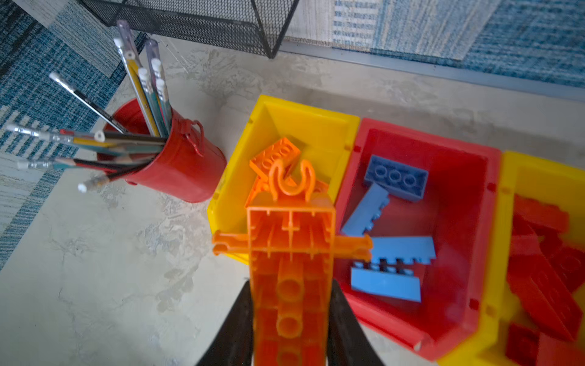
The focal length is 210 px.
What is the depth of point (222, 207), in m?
0.222
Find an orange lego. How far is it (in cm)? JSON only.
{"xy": [291, 243], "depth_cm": 7.3}
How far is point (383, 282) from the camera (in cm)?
20.1
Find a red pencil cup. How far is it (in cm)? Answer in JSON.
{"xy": [183, 173], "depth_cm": 24.1}
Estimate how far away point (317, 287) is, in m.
0.078
